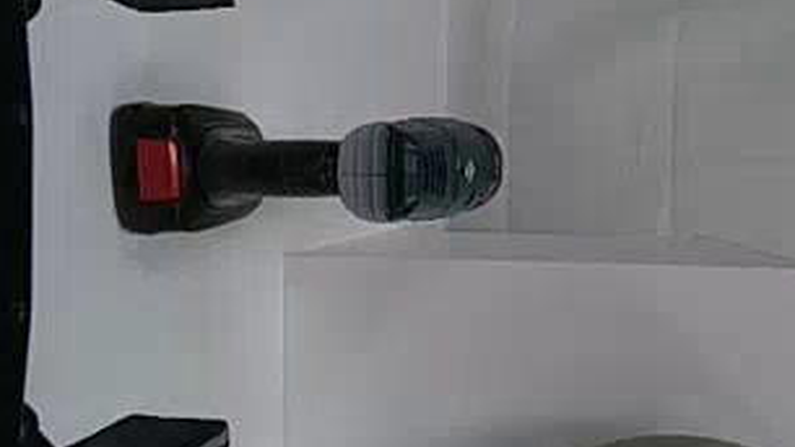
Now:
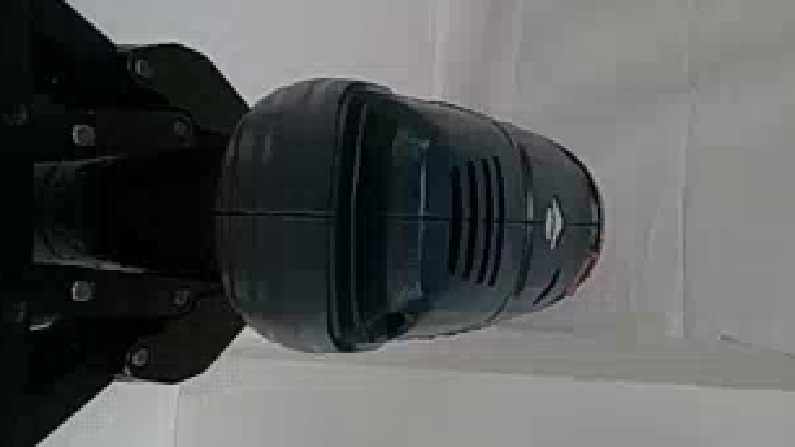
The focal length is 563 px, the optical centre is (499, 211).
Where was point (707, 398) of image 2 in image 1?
[655, 273]
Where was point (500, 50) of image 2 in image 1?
out of view
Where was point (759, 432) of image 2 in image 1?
[691, 294]
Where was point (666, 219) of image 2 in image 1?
[656, 134]
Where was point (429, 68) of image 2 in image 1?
[437, 3]
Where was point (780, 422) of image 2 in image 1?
[705, 287]
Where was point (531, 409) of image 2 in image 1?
[532, 284]
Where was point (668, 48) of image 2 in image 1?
out of view
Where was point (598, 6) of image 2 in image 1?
out of view
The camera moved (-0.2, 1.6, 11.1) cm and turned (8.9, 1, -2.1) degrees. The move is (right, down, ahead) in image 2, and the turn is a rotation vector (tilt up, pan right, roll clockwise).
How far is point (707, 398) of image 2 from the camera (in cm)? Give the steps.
In image 1: (655, 273)
Lens distortion: small
Without the rotation = (655, 273) rotated by (-8.9, -1, 2.1) degrees = (645, 369)
Parallax in x = 645 - 707 = -62 px
Pixels from centre = 645 - 499 = 146 px
Depth = (focal length * move right - pixels from centre * move ahead) / parallax = (563 * (-0.2) - 146 * 11.1) / (-62) = (-112.6 - 1620.6) / (-62) = -1733.2 / (-62) = 28.0 cm
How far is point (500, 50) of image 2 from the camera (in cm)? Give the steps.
In image 1: out of view, so can't triangulate
Depth by eye ≈ 91.2 cm
